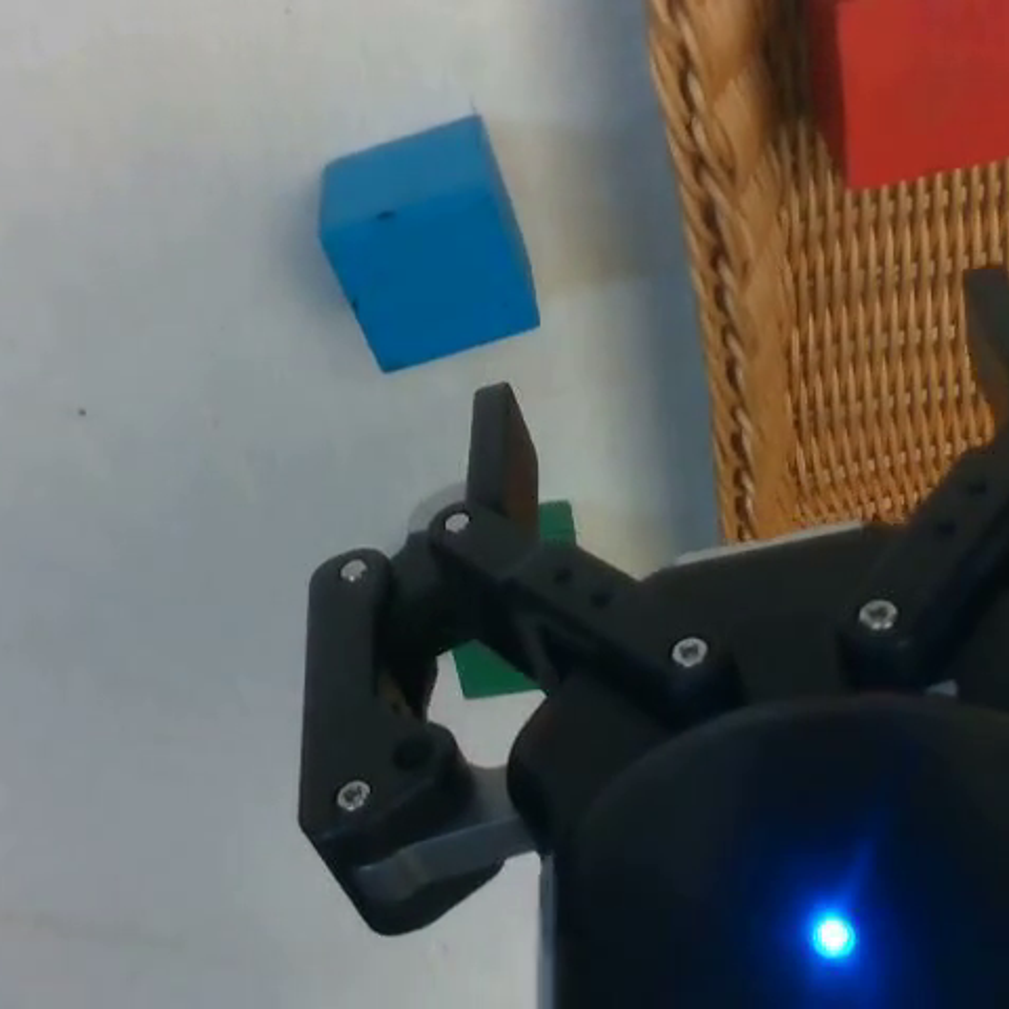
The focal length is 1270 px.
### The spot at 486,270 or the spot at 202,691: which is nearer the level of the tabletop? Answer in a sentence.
The one that's lower is the spot at 202,691.

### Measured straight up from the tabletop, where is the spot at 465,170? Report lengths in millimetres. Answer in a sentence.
The spot at 465,170 is 39 mm above the tabletop.

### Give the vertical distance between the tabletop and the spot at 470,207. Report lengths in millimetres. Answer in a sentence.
The spot at 470,207 is 49 mm above the tabletop.

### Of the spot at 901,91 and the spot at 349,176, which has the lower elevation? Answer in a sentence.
The one that's lower is the spot at 349,176.

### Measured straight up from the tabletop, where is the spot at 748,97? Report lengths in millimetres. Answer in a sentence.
The spot at 748,97 is 37 mm above the tabletop.

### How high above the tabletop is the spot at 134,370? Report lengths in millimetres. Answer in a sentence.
Relative to the tabletop, the height of the spot at 134,370 is 0 mm.

